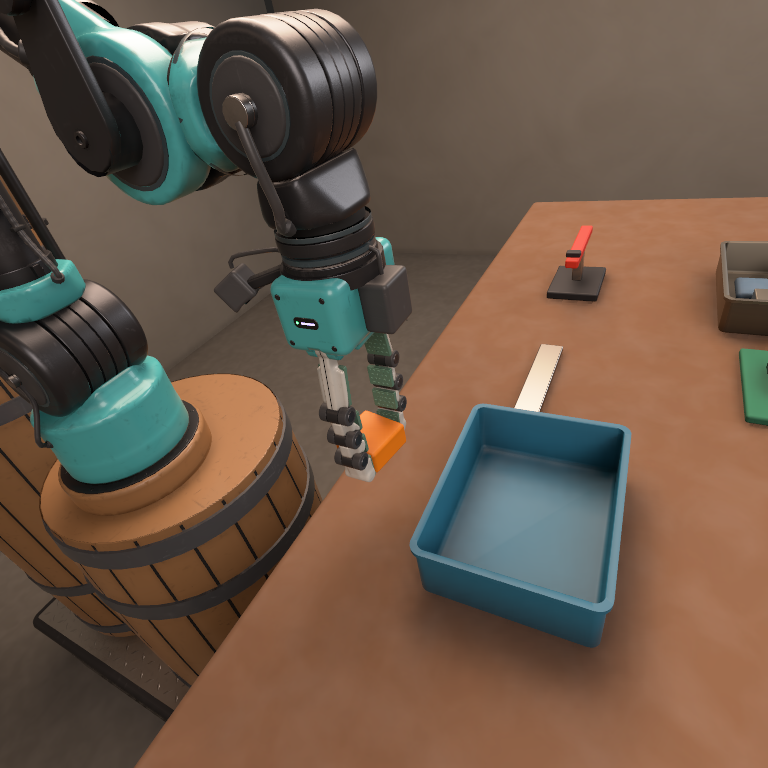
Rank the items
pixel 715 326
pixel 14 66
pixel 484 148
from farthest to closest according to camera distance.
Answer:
pixel 484 148 > pixel 14 66 > pixel 715 326

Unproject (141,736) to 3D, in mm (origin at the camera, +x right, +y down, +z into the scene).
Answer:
(-553, 804, 1085)

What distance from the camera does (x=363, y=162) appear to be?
2899mm

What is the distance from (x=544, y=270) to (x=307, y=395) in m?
1.371

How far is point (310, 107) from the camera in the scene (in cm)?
22.4

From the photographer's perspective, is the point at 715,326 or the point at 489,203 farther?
the point at 489,203

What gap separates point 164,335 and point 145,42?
2.320 metres

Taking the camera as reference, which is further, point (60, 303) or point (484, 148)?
point (484, 148)

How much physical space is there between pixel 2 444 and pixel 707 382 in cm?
101.5

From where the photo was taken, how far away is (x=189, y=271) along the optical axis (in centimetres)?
244.0

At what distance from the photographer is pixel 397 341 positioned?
227.1 centimetres

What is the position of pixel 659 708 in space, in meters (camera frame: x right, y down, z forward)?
(0.180, 0.212, 0.311)

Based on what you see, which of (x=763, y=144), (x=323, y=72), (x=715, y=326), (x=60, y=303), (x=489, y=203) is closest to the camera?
(x=323, y=72)

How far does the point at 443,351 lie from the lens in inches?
27.14

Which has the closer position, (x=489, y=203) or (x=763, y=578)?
(x=763, y=578)

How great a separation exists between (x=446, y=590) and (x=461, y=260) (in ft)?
8.892

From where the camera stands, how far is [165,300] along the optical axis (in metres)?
2.343

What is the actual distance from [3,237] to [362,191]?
0.422 meters

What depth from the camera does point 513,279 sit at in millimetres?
833

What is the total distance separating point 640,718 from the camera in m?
0.309

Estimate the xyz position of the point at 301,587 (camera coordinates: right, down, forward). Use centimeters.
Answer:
(-7.4, 18.2, 42.5)

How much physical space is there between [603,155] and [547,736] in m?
2.594

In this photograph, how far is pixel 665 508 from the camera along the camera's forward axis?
1.401ft
